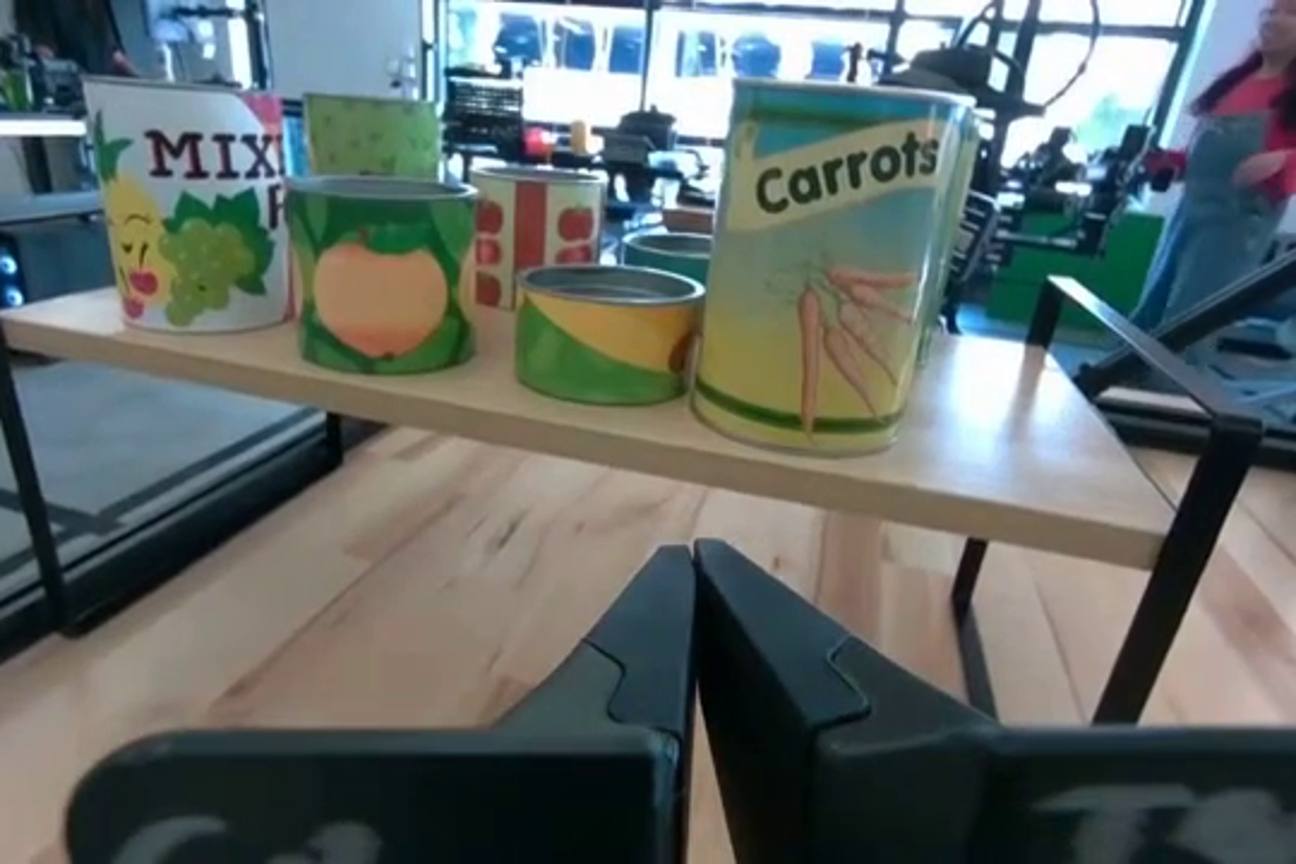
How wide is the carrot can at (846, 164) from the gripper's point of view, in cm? 5.7
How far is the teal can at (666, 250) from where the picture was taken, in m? 0.349
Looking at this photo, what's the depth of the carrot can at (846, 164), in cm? 19.0
